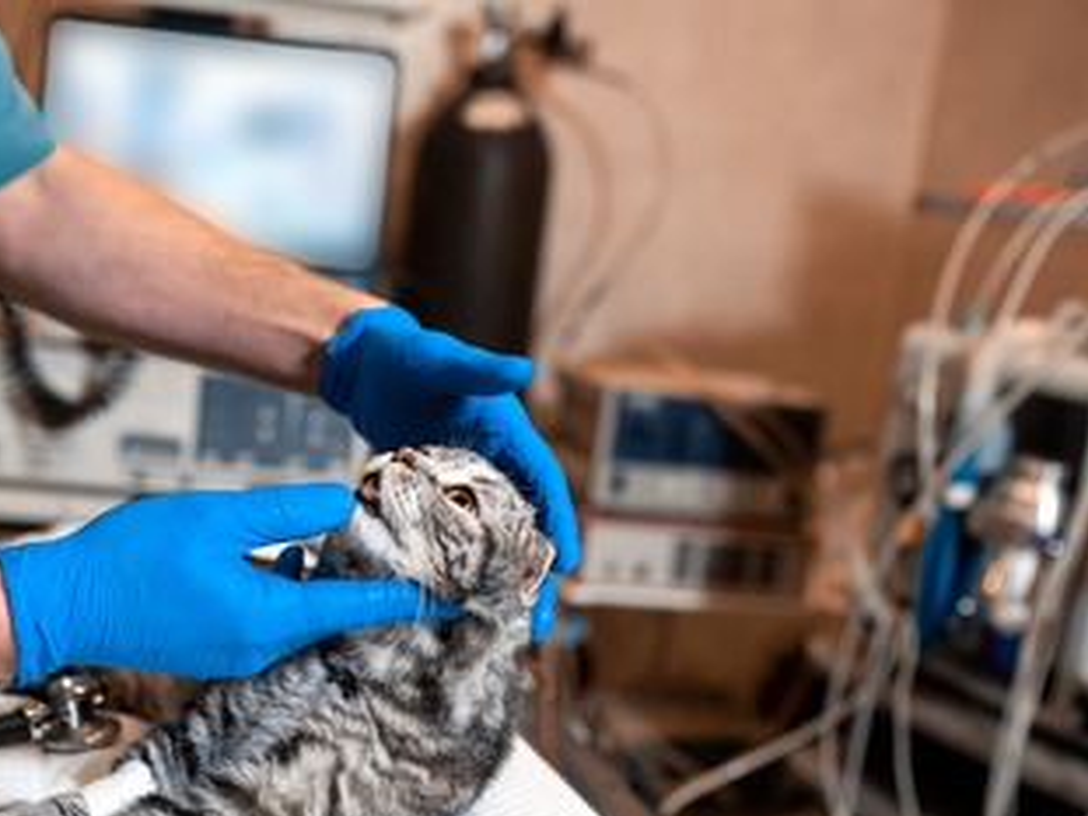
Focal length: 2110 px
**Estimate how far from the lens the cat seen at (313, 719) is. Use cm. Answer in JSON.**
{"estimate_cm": 94.0}

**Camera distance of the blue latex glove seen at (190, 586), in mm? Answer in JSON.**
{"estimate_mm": 890}

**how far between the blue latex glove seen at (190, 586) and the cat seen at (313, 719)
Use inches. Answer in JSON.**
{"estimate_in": 3.7}

